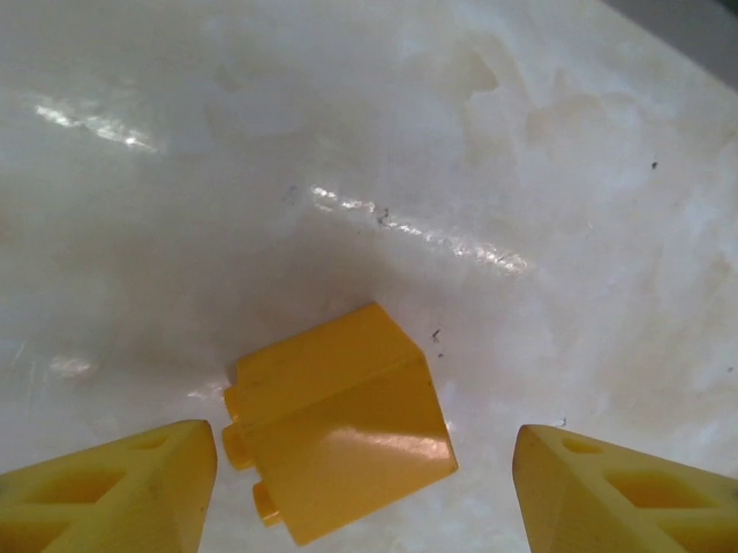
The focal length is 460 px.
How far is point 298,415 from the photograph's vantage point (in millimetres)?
85

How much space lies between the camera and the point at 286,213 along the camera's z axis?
105 mm

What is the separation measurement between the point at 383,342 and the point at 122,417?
2.60 inches

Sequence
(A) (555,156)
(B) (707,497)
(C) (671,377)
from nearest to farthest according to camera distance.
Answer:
(B) (707,497) < (A) (555,156) < (C) (671,377)

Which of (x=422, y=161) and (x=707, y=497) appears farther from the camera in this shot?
(x=422, y=161)

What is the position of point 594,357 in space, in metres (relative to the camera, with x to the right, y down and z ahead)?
(0.074, 0.025, 0.143)

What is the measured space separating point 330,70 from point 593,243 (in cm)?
8.8

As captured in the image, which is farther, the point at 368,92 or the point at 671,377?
the point at 671,377

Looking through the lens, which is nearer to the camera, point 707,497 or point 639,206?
point 707,497

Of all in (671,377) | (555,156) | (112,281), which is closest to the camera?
(112,281)

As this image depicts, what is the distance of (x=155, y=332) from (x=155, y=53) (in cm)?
6.0

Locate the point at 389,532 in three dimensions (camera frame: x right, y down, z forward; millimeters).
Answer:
(9, 79, 140)

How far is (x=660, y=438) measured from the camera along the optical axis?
0.532 ft

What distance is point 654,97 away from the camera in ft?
0.402

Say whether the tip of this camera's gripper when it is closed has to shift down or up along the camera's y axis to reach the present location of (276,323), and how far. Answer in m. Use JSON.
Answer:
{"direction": "up", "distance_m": 0.024}

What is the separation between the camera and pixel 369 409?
3.49 inches

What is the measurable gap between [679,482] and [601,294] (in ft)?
0.255

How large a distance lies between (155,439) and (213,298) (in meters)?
0.035

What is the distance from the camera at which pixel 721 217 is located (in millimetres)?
141

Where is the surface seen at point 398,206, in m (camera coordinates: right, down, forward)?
(0.009, -0.018, 0.112)

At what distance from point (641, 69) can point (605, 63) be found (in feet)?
0.038

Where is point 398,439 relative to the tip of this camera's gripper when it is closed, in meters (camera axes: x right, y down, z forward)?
(0.007, -0.002, -0.001)

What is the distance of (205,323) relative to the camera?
107mm

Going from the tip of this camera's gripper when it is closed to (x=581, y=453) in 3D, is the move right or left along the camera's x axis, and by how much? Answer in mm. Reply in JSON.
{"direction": "right", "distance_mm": 37}

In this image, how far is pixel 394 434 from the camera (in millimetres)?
92

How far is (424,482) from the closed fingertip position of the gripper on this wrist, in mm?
16

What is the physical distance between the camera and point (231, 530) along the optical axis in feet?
0.409
